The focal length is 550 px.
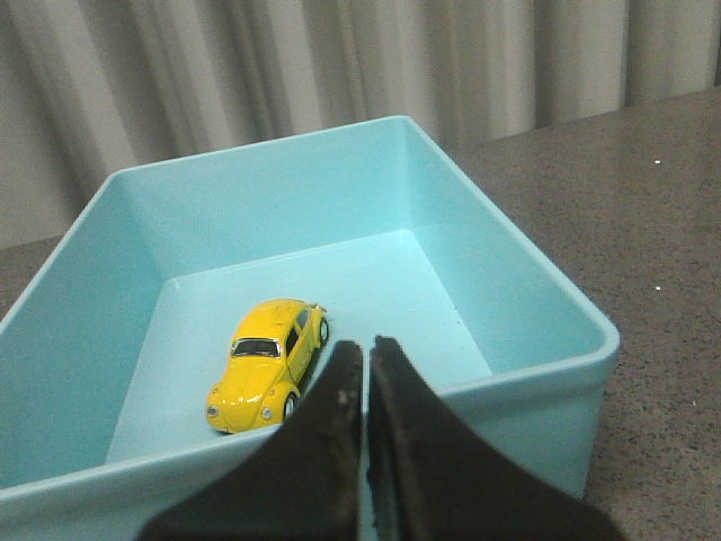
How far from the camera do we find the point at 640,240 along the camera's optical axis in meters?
0.43

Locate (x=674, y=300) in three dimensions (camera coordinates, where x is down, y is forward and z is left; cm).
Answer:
(3.4, 36.0, -20.1)

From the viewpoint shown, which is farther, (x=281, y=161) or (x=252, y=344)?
(x=281, y=161)

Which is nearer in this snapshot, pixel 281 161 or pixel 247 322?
pixel 247 322

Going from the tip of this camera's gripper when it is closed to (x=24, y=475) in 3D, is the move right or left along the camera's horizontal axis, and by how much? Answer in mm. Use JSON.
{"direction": "left", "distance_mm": 137}

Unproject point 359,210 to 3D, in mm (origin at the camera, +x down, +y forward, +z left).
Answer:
(-31, 454, 1)

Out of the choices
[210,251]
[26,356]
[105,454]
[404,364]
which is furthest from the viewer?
[210,251]

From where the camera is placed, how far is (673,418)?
0.909 ft

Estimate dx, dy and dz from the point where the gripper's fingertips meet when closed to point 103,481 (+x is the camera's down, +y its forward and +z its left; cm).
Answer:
(3.4, 4.5, 7.4)

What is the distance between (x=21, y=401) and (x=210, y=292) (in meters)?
0.20

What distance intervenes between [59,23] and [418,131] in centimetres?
39.7

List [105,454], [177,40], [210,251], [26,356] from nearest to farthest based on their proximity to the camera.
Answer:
[26,356], [105,454], [210,251], [177,40]

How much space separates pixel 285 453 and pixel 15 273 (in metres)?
0.56

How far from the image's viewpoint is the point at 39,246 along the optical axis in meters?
0.57

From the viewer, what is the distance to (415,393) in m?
0.09

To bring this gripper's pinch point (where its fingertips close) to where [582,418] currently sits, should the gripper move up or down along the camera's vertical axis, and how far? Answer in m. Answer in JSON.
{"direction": "down", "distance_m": 0.024}

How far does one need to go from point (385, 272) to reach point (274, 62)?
0.29 m

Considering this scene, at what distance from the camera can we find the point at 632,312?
35.3 centimetres

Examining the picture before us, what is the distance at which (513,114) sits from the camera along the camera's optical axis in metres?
0.66

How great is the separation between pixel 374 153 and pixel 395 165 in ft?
0.07

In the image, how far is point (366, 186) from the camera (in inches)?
17.48

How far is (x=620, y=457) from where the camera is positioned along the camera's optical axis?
262mm

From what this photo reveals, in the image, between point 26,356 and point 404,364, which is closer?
point 404,364

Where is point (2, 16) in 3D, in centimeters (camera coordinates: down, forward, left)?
(-22.8, 55.0, 35.3)

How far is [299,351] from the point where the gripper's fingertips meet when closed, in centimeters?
19.4

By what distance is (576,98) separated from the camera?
695mm

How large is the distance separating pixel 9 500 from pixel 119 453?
0.476 ft
